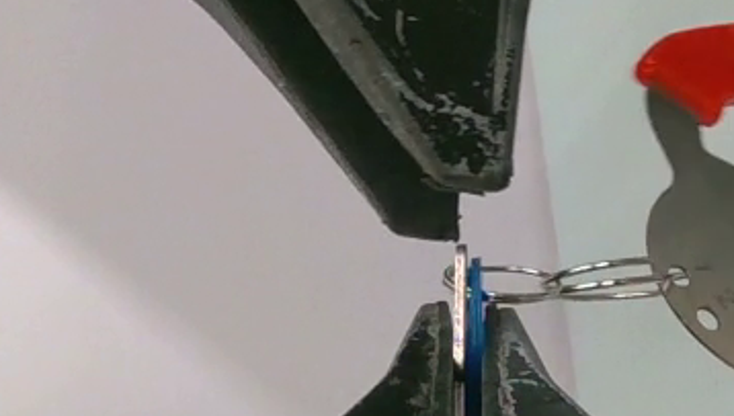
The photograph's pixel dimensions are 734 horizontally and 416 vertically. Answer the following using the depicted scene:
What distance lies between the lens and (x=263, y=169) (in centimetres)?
81.0

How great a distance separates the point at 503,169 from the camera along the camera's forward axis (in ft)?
0.49

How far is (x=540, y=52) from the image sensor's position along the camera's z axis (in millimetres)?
898

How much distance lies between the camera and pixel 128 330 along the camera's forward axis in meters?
0.73

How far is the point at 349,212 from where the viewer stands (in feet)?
2.66

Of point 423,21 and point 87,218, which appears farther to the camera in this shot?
point 87,218

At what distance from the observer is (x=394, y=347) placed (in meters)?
0.77

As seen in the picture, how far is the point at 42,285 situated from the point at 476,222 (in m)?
0.38

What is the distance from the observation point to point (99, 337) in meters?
0.73

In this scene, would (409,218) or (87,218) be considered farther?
(87,218)

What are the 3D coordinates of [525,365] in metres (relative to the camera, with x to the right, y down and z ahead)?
(0.021, 0.020, 0.112)

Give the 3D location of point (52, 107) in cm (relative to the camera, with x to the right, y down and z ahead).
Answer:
(-26.4, -8.5, 79.1)

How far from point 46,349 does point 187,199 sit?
6.46 inches

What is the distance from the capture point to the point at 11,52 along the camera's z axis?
80.3 centimetres

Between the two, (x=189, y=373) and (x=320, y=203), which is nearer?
(x=189, y=373)

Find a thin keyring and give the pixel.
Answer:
(603, 277)

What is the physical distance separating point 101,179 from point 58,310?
117 mm

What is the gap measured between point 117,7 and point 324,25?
738 mm
